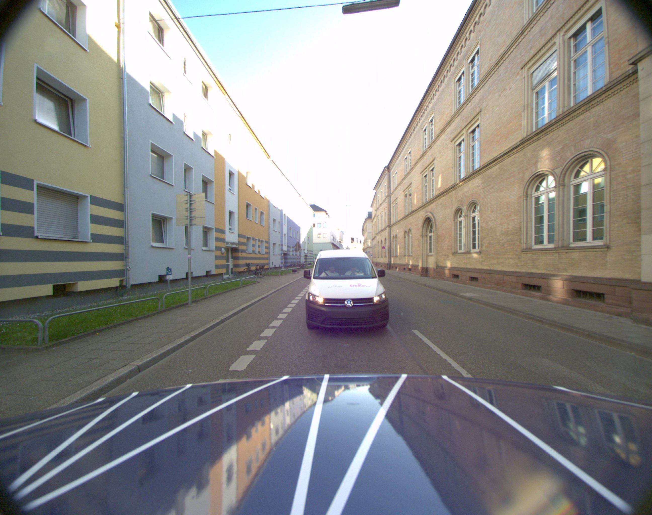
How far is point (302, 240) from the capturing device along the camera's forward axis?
4068 cm

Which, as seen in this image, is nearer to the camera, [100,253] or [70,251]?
[70,251]

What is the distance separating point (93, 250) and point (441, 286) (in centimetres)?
1495

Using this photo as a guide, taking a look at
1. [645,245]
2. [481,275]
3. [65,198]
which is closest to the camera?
[645,245]

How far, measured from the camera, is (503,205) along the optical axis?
32.1 ft

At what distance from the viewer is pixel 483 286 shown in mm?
10984

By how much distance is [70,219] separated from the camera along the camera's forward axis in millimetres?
6465

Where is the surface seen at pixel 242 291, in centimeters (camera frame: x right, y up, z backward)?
(-408, -150, -1095)

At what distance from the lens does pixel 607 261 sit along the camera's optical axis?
6.02 metres

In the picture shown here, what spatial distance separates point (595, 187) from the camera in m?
6.62

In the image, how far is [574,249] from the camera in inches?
277

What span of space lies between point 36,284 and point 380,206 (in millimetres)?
36103

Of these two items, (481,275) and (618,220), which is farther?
(481,275)

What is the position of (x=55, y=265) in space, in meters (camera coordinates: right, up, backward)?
(-6.94, -0.14, -5.85)

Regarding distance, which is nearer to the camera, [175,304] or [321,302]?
[321,302]

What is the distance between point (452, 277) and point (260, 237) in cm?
1608

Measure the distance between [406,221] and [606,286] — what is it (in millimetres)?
18557

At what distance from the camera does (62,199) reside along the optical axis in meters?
6.26

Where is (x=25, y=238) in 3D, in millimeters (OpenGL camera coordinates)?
(-6926, 509, -5260)

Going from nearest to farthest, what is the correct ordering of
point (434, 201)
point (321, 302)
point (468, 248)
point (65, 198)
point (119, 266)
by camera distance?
point (321, 302) < point (65, 198) < point (119, 266) < point (468, 248) < point (434, 201)

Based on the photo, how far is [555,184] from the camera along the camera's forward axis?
7.63 meters

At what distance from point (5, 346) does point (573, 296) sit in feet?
43.2

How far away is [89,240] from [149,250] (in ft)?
7.07
